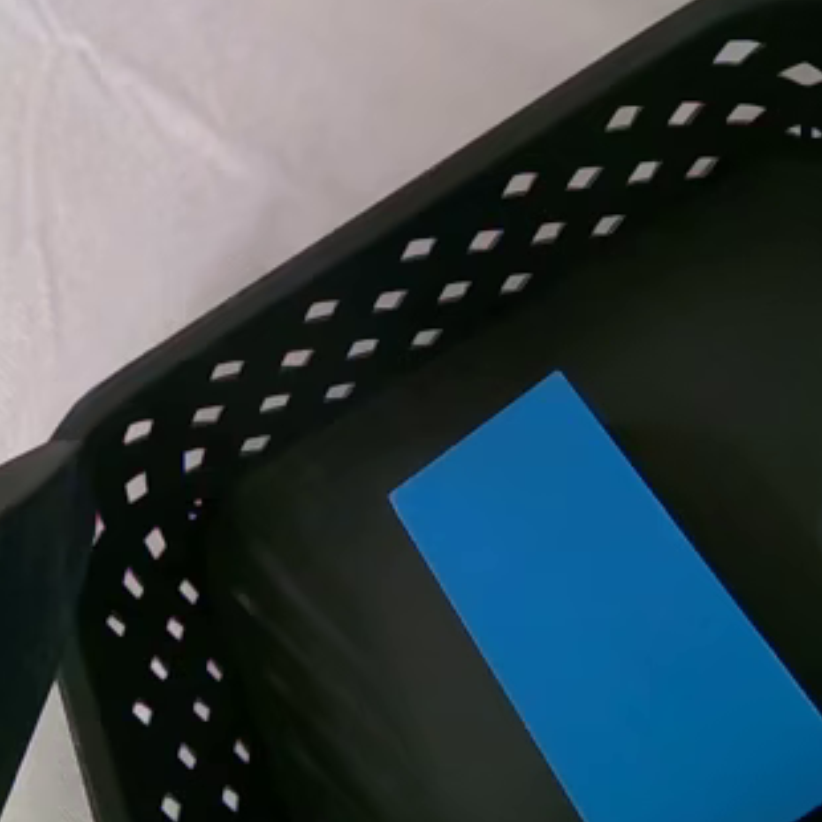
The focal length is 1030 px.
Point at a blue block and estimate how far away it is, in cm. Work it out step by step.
Position in the image: (682, 741)
Edge pixels: (514, 704), (711, 574)
Size in pixels = sqrt((711 - 514)^2 + (704 - 574)^2) = 236 px
True size: about 4.1 cm
Depth = focal length * true size / size in pixels = 1030 * 4.1 / 236 = 17.9 cm
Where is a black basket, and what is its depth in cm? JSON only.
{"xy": [794, 72], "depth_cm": 19.8}
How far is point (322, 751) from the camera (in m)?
0.221
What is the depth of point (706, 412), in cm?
21.7
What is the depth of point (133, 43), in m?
0.326
